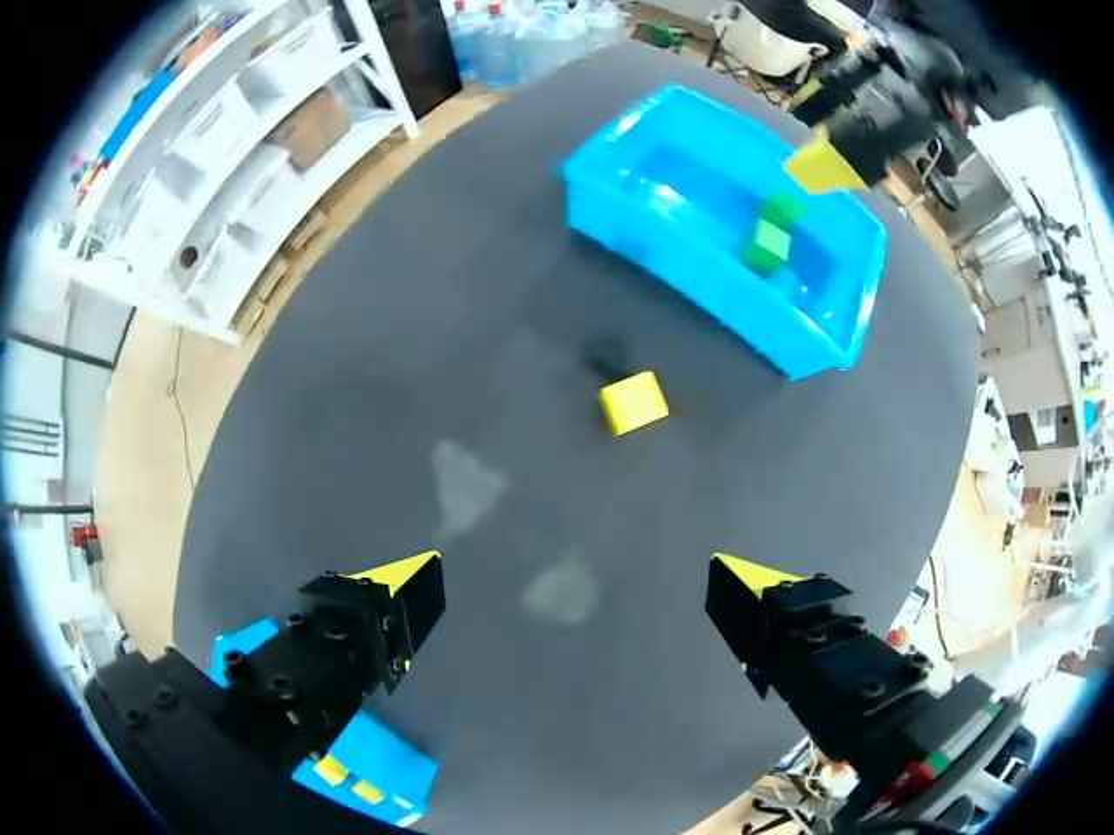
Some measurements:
Q: Is the yellow cube at column 632, row 400 less than 5.7 cm wide?
A: Yes
Q: Please state whether the yellow cube at column 632, row 400 is down or up from the green cube at column 768, row 251 in the image frame.
A: Down
